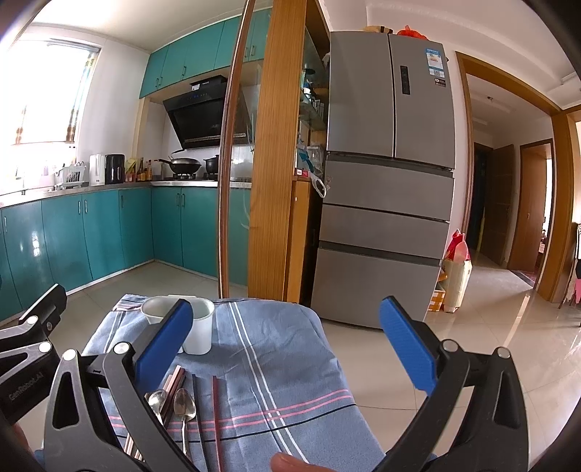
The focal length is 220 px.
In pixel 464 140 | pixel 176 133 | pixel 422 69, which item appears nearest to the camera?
pixel 422 69

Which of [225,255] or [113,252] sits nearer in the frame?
[225,255]

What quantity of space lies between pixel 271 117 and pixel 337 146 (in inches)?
15.04

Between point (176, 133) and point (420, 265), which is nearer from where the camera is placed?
point (420, 265)

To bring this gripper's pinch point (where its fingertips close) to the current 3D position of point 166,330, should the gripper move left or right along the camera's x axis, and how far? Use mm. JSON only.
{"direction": "left", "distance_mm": 55}

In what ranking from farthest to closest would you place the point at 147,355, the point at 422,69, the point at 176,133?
the point at 176,133 → the point at 422,69 → the point at 147,355

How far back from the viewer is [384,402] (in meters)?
0.690

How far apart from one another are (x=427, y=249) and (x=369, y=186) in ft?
1.521

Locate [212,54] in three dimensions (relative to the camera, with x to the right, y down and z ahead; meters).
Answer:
(-0.661, -1.617, 1.410)

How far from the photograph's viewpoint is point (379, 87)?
3.034ft

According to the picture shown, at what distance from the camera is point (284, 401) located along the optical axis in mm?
288

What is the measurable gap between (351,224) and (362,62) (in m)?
0.938

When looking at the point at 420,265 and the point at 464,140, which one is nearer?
the point at 420,265

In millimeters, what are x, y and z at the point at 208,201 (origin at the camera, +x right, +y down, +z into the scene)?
(-594, -264, 1603)

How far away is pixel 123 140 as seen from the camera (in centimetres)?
177.3

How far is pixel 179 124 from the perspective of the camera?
6.271 feet

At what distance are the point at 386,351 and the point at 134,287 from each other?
1.789 metres

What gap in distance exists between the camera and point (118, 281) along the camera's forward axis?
1436 mm

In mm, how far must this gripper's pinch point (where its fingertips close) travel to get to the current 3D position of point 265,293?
999

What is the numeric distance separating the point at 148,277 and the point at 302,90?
1782 millimetres

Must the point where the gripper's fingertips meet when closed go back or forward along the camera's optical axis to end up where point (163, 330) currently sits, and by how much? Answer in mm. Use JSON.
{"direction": "back", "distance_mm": 49}

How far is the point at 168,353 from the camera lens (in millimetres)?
80

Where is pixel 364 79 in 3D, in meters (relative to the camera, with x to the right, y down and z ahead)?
(0.415, -0.849, 0.941)

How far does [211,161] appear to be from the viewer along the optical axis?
1.770m

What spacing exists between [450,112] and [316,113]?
866mm

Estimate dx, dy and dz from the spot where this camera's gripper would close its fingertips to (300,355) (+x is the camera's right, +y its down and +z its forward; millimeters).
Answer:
(25, 202, 273)

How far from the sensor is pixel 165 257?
6.204 feet
